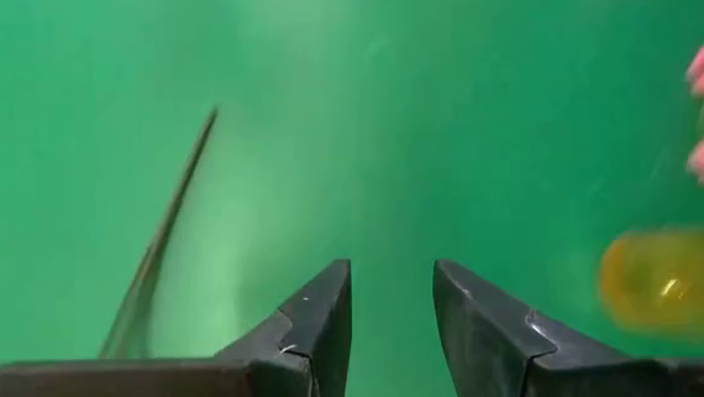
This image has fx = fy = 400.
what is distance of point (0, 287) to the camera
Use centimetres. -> Approximately 22.8cm.
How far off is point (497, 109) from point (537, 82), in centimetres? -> Approximately 4.0cm.
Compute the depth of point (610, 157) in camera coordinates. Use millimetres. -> Approximately 291mm.
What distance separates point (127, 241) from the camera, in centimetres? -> Approximately 24.1cm.
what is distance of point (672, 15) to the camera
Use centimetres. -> Approximately 31.6cm.
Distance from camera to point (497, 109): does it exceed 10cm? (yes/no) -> Yes.
